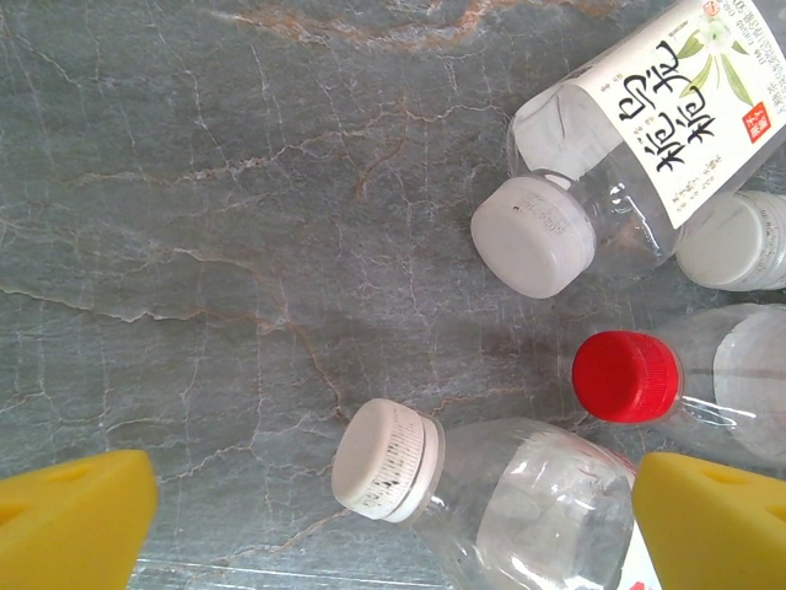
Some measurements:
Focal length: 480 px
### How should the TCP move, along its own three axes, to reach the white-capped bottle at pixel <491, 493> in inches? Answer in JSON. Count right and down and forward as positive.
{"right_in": 1.1, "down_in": 1.4, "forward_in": 1.1}

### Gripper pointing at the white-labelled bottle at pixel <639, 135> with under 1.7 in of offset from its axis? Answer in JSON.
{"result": false}

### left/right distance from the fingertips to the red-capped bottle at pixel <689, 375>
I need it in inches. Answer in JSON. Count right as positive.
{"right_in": 4.1}

